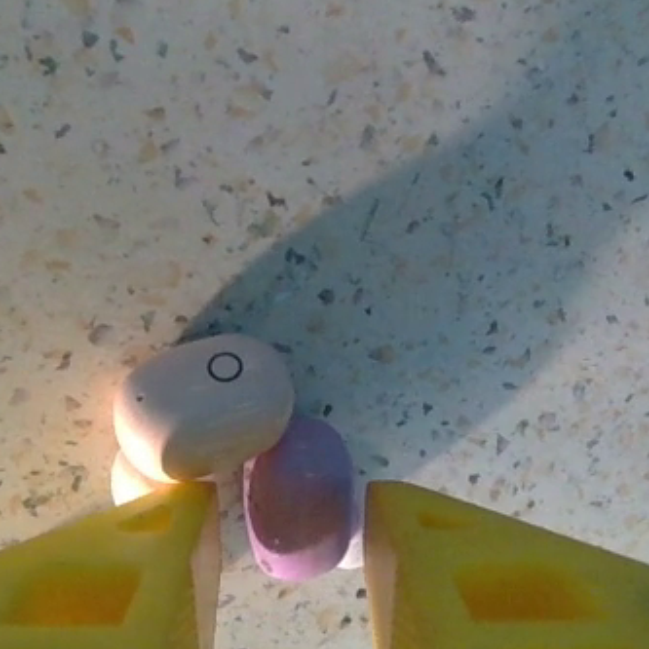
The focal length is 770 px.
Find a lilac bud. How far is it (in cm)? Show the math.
Pixel: (299, 494)
Opposite edges: (247, 503), (352, 494)
Span in pixels = √((352 − 247)² + (503 − 494)²) = 105 px
True span ≈ 1.4 cm
Depth = focal length × true span ÷ span in pixels = 770 × 1.4 ÷ 105 = 10.3 cm
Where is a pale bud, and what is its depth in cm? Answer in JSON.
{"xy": [205, 408], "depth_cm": 8.6}
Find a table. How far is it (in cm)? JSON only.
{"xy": [47, 55], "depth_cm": 8.1}
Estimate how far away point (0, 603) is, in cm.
6.4
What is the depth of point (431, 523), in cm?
7.9
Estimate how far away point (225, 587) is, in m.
0.11
